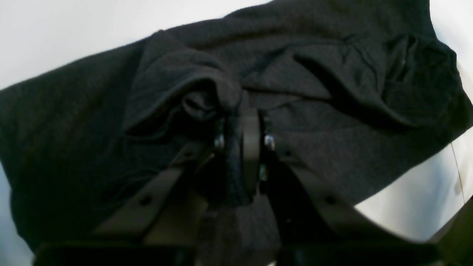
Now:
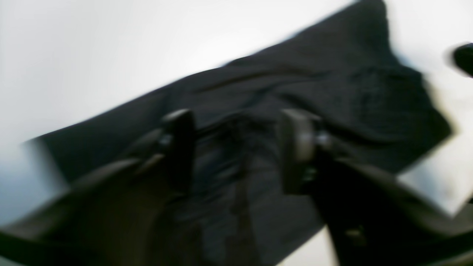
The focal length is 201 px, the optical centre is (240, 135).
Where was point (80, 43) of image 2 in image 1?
out of view
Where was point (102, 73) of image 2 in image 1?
[32, 27]
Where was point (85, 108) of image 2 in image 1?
[10, 74]
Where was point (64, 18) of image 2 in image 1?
out of view
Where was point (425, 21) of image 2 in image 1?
out of view
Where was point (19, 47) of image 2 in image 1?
out of view
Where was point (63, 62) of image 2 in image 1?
out of view
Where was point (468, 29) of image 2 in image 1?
out of view
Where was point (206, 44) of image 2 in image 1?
out of view
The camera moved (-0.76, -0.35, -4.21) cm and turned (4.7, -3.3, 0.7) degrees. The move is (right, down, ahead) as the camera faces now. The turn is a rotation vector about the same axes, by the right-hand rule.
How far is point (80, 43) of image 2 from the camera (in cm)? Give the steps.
Same point in image 1: out of view, so can't triangulate
Estimated depth ≈ 20.4 cm
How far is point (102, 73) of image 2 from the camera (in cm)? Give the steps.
Same point in image 1: (32, 27)
Lens distortion: too large to triangulate
Estimated depth ≈ 20.4 cm
